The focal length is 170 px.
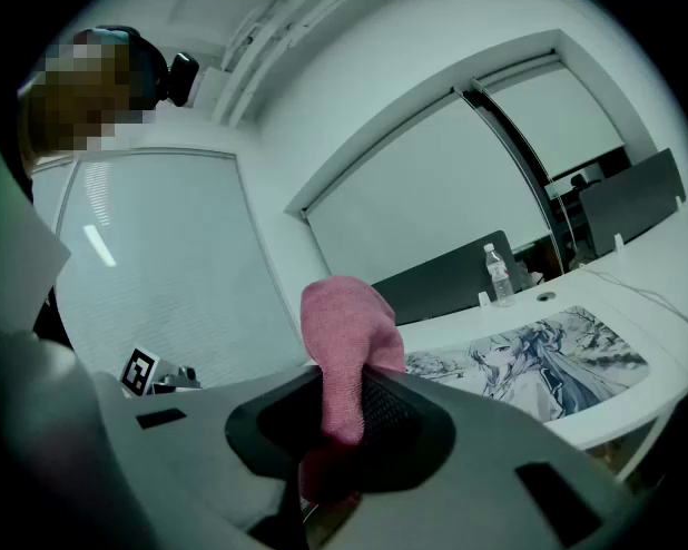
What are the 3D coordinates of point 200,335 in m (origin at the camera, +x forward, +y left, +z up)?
(0.619, 0.666, -0.280)

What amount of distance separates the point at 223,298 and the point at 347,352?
908 millimetres

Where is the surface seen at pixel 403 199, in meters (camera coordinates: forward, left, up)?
(0.846, -0.323, 0.409)

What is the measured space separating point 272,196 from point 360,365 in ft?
4.623

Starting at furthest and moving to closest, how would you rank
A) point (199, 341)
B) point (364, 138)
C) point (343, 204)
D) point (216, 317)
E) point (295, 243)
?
point (295, 243) → point (343, 204) → point (364, 138) → point (216, 317) → point (199, 341)

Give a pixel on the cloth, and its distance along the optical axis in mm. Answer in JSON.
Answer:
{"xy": [345, 337], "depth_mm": 102}

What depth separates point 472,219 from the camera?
0.669 meters

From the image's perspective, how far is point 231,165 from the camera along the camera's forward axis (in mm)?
1050

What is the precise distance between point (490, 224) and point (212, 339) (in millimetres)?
1414

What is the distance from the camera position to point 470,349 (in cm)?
37.8

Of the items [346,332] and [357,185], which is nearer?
[346,332]

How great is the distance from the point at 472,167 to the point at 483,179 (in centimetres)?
7.9

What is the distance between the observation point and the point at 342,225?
1109 millimetres

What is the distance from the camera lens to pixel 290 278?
104.9 cm

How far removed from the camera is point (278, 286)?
0.976 metres

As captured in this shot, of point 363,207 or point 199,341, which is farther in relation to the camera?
point 363,207

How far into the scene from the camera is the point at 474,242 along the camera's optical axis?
0.538 metres

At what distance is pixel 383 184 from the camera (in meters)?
0.892
